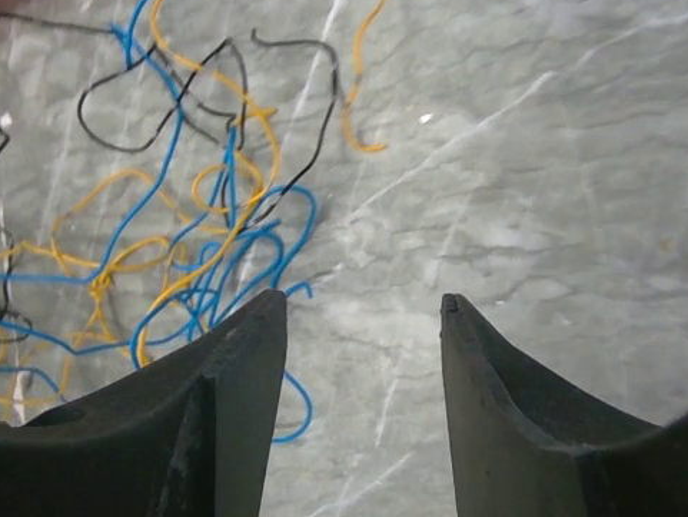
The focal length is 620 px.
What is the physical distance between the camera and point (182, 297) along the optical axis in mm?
279

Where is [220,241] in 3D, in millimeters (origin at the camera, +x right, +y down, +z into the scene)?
(-51, -8, 267)

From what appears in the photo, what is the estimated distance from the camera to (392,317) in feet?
0.80

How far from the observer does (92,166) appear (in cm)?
28.4

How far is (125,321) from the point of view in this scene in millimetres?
293

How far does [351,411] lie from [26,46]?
0.22 metres

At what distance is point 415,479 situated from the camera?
0.26 metres

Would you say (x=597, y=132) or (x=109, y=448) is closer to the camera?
(x=109, y=448)

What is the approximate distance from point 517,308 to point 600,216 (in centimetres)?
4.4

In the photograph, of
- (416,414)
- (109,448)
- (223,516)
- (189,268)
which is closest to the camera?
(109,448)

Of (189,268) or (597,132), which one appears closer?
(597,132)

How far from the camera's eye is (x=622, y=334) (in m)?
0.21

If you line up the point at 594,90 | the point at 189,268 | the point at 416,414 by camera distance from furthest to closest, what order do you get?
the point at 189,268 → the point at 416,414 → the point at 594,90

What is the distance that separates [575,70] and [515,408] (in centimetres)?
16.2

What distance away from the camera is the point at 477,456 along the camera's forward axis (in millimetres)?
88

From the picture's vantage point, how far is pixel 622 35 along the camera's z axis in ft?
0.64

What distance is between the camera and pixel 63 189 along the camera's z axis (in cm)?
29.2

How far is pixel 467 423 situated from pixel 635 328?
143 millimetres

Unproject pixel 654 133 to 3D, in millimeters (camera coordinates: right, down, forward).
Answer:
(104, -41, 198)

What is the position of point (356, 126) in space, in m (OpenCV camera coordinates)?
(0.005, -0.050, 0.236)

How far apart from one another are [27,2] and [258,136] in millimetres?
129

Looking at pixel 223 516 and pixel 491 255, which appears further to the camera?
pixel 491 255

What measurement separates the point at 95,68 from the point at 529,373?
249 mm
